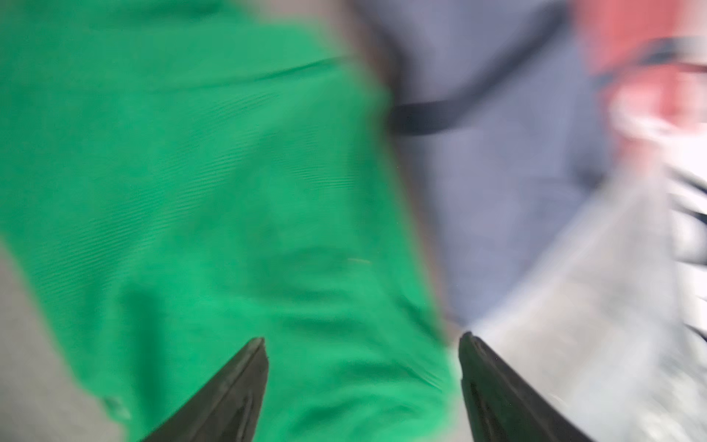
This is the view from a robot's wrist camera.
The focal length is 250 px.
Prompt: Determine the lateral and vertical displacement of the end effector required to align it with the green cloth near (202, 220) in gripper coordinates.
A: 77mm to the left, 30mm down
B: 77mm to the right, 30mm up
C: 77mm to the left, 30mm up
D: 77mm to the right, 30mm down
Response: C

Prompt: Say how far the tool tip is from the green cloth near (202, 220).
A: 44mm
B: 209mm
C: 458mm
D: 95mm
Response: D

